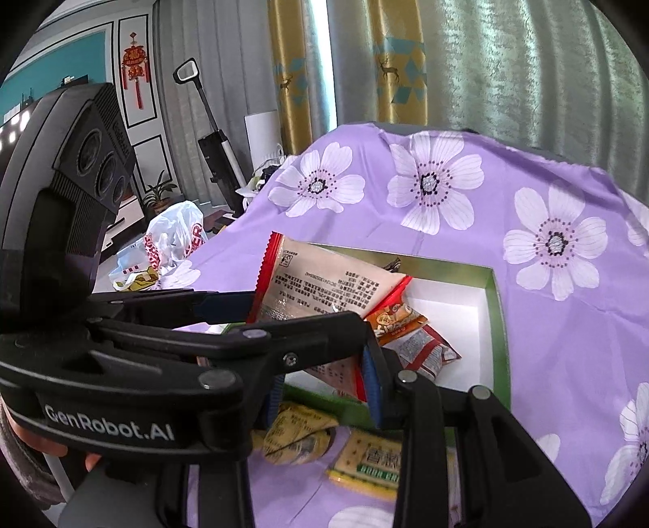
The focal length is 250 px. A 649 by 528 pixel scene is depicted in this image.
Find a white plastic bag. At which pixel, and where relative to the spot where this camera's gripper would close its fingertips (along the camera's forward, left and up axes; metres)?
(175, 240), offset (0.597, 0.509, 0.121)

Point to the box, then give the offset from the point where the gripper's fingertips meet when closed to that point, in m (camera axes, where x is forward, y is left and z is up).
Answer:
(501, 345), offset (0.054, -0.164, -0.039)

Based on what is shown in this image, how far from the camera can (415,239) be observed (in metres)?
0.453

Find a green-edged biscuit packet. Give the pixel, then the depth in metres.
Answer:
(365, 459), 0.162 metres

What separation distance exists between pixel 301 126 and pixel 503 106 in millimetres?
903

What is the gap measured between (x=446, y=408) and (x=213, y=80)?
72.01 inches

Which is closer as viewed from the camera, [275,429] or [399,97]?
[275,429]

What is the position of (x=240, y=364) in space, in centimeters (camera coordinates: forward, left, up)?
(5.5, 2.1, -2.4)

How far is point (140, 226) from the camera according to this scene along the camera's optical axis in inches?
64.61

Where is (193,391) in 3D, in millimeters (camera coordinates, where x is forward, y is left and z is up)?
(36, 24, -23)

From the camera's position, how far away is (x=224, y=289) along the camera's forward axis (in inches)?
14.95

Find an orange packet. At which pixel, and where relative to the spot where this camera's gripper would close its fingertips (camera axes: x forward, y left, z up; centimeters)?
(400, 320), offset (13.9, -8.3, -2.6)

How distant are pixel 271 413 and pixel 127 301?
0.273ft

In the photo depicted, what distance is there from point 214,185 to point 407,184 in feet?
5.581

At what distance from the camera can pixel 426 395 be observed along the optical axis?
62 millimetres

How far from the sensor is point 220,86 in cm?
116.4

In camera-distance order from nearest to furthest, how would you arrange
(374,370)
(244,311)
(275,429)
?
(374,370)
(244,311)
(275,429)

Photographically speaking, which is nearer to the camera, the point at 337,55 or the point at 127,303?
the point at 127,303

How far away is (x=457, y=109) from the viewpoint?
0.652 meters

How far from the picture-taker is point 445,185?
1.479ft

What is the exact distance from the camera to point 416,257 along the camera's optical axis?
0.294 m
